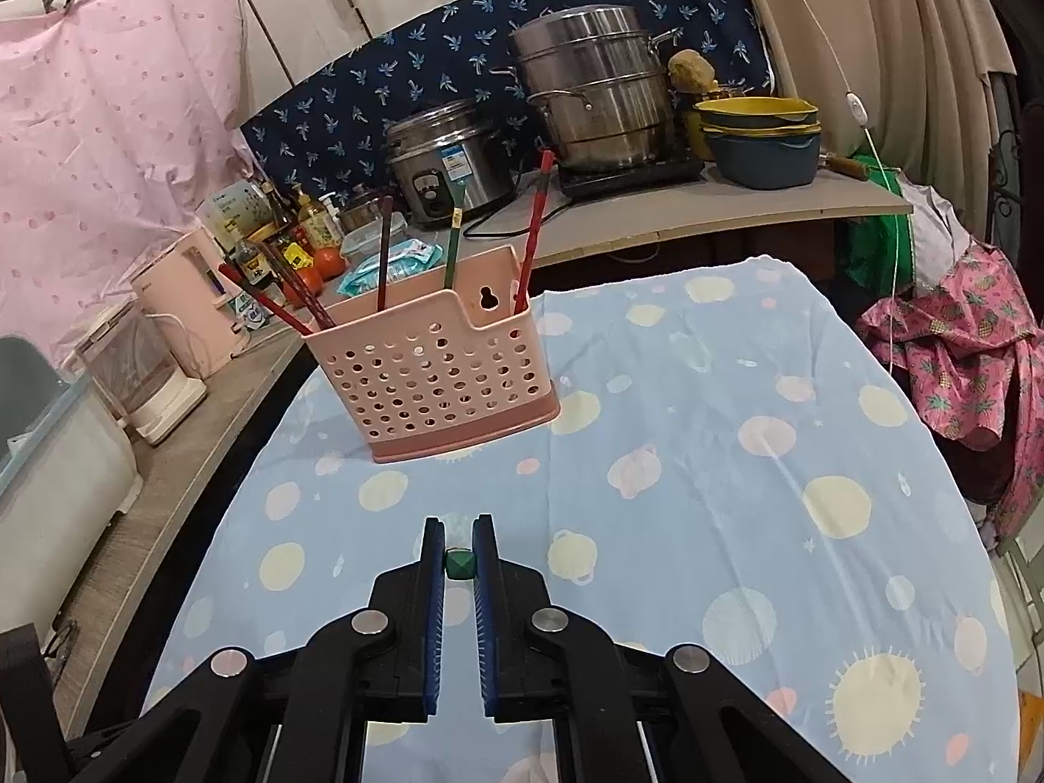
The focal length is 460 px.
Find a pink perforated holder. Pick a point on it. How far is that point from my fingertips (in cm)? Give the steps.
Where the fingertips would meet: pixel (462, 545), depth: about 12.9 cm
Pink perforated holder: pixel (438, 372), depth: about 36.9 cm
Forward = object depth - fingertip depth = 36.9 - 12.9 = 24.0 cm
Right of the fingertips: about -1.8 cm
Down from the fingertips: about -7.5 cm
Distance = sqrt(forward^2 + right^2 + down^2) = sqrt(24.0^2 + (-1.8)^2 + (-7.5)^2) = 25.2 cm
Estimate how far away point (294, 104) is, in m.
0.994
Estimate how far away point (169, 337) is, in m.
0.687
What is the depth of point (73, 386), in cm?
40.7
